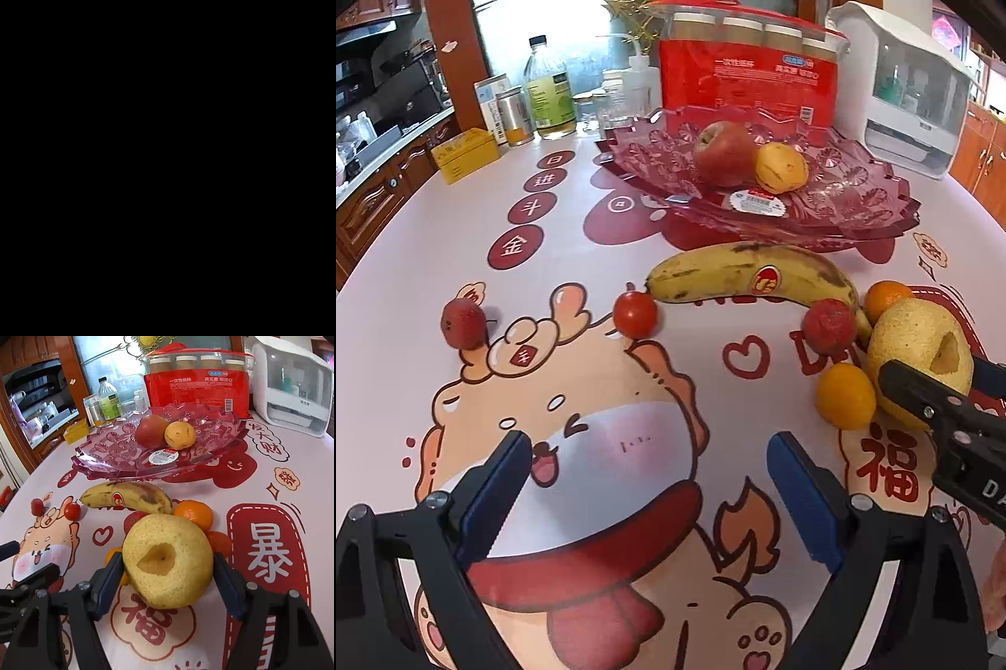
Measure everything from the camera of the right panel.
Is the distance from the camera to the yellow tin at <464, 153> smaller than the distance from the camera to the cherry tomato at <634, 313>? no
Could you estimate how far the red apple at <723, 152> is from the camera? 0.247 m
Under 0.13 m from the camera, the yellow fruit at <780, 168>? no
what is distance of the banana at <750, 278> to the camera 0.190 m
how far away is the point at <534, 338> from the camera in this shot 0.193 m
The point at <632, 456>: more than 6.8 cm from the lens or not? yes
